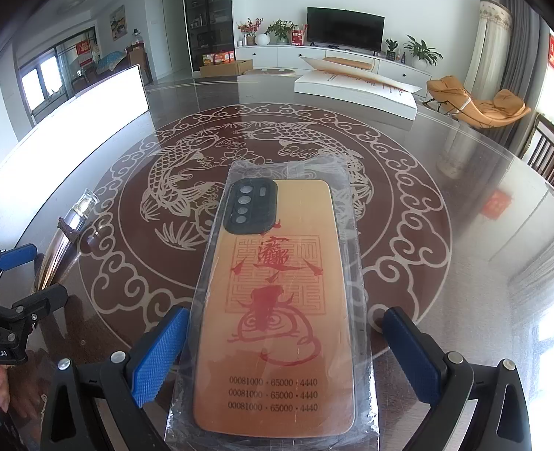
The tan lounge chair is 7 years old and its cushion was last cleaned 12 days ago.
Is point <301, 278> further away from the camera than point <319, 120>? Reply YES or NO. NO.
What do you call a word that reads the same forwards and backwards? A palindrome
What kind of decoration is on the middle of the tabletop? A round design with scrollwork
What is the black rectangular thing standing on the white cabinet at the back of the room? A television
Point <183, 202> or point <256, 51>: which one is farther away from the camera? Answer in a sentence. In this photo, of point <183, 202> and point <256, 51>, the more distant one is point <256, 51>.
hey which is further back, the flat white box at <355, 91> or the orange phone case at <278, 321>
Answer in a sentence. Of the flat white box at <355, 91> and the orange phone case at <278, 321>, the more remote from the camera is the flat white box.
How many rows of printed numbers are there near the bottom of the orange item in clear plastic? Three
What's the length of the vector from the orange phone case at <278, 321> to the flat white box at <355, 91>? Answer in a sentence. In the real scene, the orange phone case at <278, 321> and the flat white box at <355, 91> are separated by 0.34 m, point to point.
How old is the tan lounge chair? The tan lounge chair is 7 years old.
